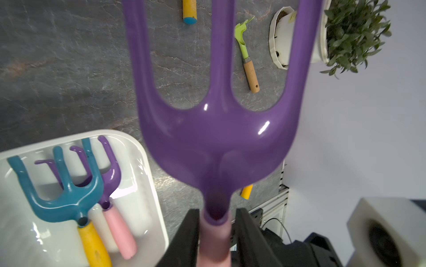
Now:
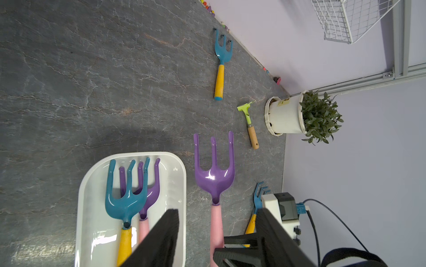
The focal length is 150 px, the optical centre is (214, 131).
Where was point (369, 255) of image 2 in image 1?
moved
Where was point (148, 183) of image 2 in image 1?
[101, 167]
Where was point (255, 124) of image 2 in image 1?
[255, 57]
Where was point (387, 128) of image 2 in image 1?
out of view
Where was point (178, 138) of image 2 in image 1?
[133, 97]
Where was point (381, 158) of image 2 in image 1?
out of view
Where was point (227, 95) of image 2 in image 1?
[207, 13]
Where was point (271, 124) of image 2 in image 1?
[278, 53]
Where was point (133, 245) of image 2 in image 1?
[105, 233]
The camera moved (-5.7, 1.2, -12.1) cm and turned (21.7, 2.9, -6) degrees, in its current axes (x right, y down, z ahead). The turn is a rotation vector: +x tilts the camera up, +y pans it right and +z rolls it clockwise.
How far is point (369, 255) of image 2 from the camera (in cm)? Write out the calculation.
Match in image 1: it moved, so can't triangulate
Depth by eye ≈ 16.1 cm
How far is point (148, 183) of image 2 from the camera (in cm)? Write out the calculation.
Match in image 1: (101, 167)
Lens distortion: small
Without the rotation = (101, 167) rotated by (-21.7, -2.9, 6) degrees = (60, 224)
Parallax in x = 60 - 148 = -88 px
Pixels from centre = 60 - 214 = -154 px
Depth = (focal length × move right - pixels from centre × move ahead) / parallax = (150 × (-5.7) - (-154) × (-12.1)) / (-88) = (-855 - 1863.4) / (-88) = -2718.4 / (-88) = 30.9 cm
